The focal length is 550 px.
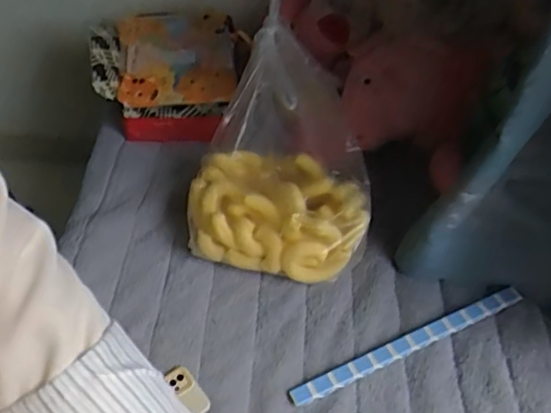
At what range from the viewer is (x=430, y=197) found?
3.147 feet

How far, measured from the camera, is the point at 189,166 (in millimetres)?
1003

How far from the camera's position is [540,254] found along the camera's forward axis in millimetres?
804

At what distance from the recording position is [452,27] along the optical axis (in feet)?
3.013

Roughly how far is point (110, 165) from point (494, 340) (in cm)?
72.5

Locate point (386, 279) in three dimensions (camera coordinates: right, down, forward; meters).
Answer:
(0.175, 0.115, 0.886)

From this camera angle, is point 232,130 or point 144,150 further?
point 144,150

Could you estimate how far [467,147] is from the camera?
0.892 metres

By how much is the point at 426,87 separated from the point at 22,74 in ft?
2.918

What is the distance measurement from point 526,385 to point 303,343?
312 mm

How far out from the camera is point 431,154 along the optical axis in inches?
37.56

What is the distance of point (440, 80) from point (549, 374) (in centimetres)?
49.1

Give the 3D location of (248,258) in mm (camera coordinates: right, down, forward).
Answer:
(-43, 81, 859)

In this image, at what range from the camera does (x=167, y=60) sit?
1.108 metres

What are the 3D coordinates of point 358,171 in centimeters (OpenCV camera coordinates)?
(12.7, -5.4, 85.1)

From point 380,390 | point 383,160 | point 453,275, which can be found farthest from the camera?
point 383,160

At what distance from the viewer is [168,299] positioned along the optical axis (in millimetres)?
857

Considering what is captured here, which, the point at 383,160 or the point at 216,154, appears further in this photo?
the point at 383,160

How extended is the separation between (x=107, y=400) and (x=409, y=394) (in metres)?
0.574

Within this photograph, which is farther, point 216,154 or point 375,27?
point 375,27

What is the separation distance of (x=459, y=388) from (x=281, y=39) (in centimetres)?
58.9

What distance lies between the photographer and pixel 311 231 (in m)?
0.829

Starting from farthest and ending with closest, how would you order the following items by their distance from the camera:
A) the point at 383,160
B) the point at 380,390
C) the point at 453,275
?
1. the point at 383,160
2. the point at 453,275
3. the point at 380,390
